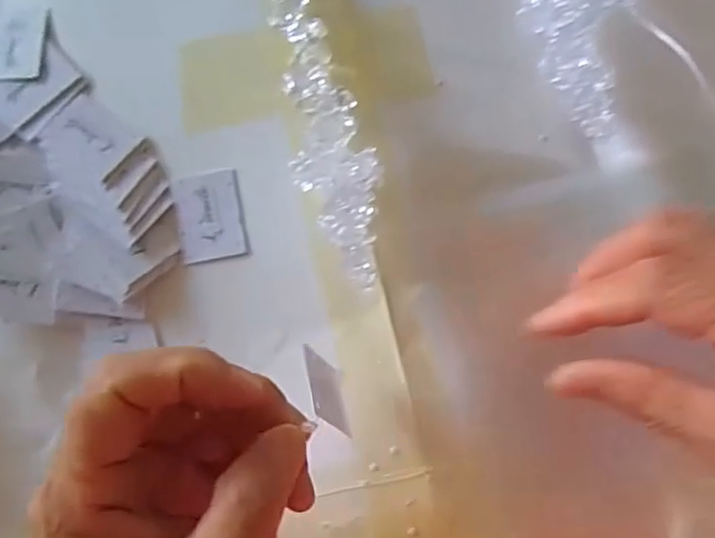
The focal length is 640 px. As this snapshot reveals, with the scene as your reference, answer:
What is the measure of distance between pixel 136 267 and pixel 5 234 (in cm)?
6.5

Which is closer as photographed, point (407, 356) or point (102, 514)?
point (102, 514)

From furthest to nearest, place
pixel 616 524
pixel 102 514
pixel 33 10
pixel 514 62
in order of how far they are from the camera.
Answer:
pixel 33 10 → pixel 514 62 → pixel 616 524 → pixel 102 514

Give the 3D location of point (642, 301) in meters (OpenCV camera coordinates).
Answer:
(0.091, 0.011, 0.202)

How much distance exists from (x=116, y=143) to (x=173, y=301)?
0.08 m

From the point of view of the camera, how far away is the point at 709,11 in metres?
0.30

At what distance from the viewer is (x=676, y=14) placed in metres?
0.31

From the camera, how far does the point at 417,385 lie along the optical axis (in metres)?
0.28

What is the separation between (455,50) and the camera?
1.015 ft

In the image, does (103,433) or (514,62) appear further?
(514,62)

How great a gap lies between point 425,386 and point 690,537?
0.435 ft

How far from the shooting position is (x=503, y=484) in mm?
272

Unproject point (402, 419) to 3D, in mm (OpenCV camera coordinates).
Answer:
(20, 66, 278)

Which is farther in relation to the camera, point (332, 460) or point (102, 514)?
point (332, 460)

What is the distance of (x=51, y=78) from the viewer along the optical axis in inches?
13.03

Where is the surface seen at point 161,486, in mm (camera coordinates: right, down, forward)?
(-63, 70, 203)

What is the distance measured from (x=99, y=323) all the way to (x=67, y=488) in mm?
136

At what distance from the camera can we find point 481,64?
306mm

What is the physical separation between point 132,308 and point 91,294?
2.1cm

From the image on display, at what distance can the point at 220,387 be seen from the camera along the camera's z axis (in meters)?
0.19

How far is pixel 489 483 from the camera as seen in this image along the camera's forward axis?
0.27m

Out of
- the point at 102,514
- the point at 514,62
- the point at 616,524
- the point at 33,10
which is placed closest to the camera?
the point at 102,514

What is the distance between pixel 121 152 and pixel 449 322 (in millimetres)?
176
